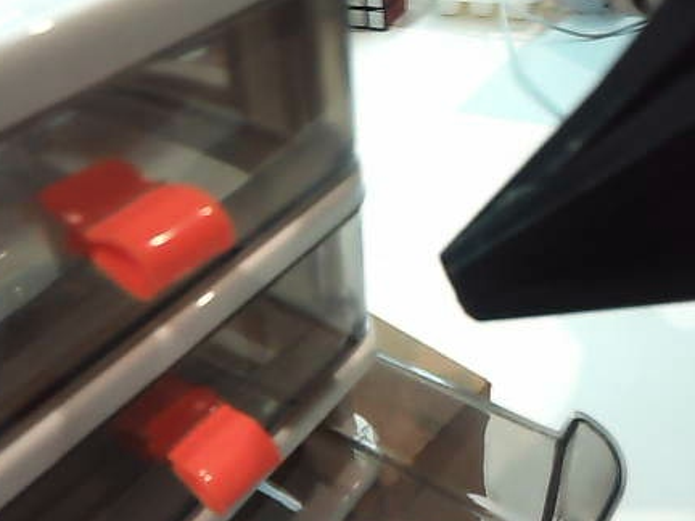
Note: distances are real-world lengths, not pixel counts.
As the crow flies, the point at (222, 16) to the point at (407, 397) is 15.4 cm.
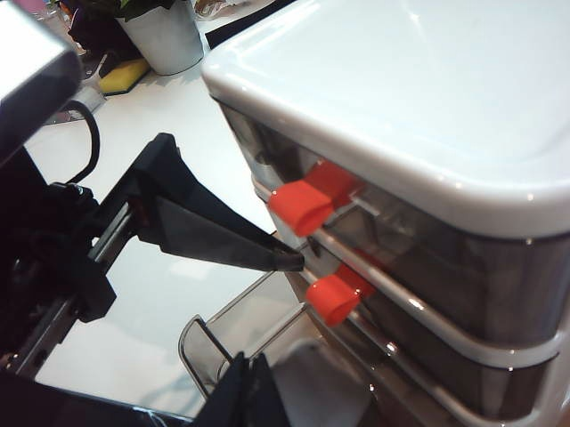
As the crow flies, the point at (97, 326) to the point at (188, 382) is 13.8 cm.
